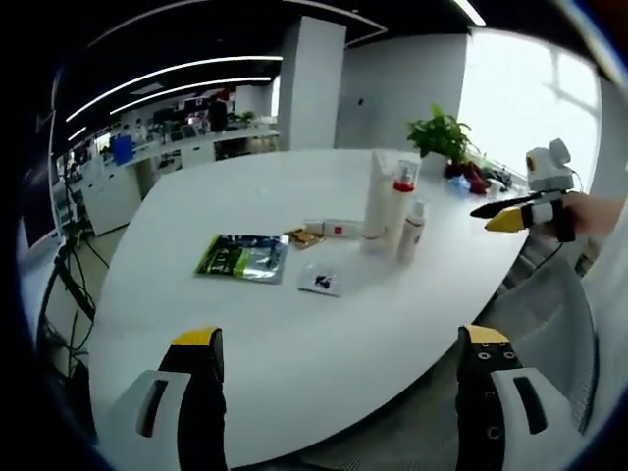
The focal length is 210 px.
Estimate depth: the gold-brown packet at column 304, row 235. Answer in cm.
approximately 40.6 centimetres
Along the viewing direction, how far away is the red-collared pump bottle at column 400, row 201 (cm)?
approximately 34.3 centimetres
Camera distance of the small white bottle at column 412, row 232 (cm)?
approximately 32.6 centimetres
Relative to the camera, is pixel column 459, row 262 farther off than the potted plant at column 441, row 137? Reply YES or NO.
NO
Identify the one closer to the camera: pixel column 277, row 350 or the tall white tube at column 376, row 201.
pixel column 277, row 350
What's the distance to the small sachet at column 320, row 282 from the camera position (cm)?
approximately 31.0 centimetres
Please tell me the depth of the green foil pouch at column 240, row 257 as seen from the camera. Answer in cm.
approximately 33.3 centimetres
